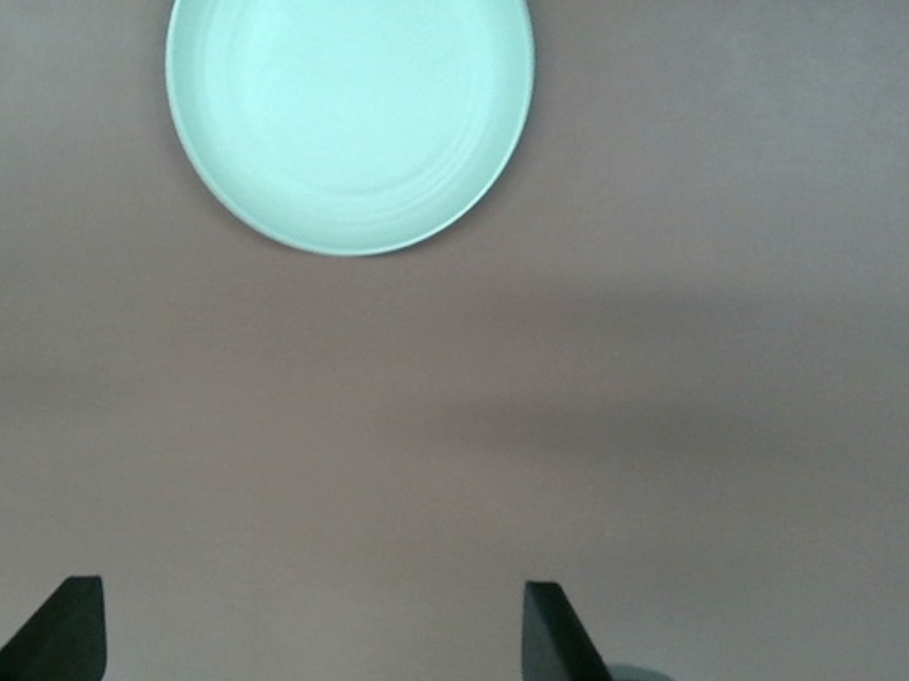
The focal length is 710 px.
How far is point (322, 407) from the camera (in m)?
0.524
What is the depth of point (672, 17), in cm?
44.8
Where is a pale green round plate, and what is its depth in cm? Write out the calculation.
Position in the image: (352, 41)
Edges: (166, 74), (532, 74)
Apparent span = 532 - 166 = 366 px
Actual span ≈ 22.6 cm
Depth = focal length × actual span / apparent span = 710 × 22.6 / 366 = 43.8 cm
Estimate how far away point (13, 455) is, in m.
0.539
